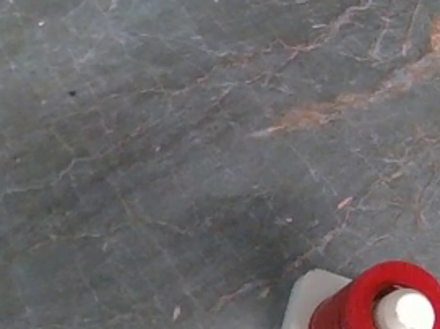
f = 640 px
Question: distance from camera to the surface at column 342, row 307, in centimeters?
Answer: I'd estimate 17.4 cm.

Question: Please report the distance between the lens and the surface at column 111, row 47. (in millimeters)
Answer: Close to 269 mm.

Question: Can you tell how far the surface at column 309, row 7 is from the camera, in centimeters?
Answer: The depth is 28.5 cm.

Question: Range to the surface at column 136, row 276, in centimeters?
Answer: Roughly 23.4 cm from the viewpoint.

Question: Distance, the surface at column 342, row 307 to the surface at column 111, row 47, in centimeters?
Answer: About 15.2 cm.

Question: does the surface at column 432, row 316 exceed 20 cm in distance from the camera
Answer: no

